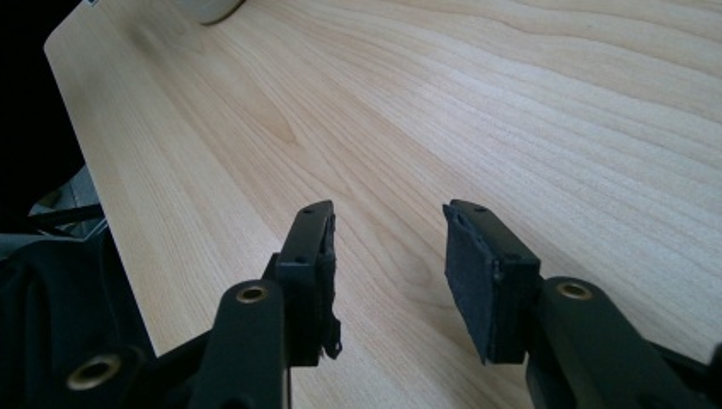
Which is the closer of the two, the spot at pixel x=533, y=205 or the spot at pixel x=154, y=157? -> The spot at pixel x=533, y=205
Which is at less depth: the spot at pixel x=634, y=94 or the spot at pixel x=404, y=29? -> The spot at pixel x=634, y=94
How far from the camera would you say the spot at pixel x=94, y=62 is? A rough figure will do. Write numbers in words. -> Thirty-six centimetres
Is the spot at pixel x=154, y=288 nearer the camera than the spot at pixel x=97, y=249, or is it the reverse? -> The spot at pixel x=154, y=288
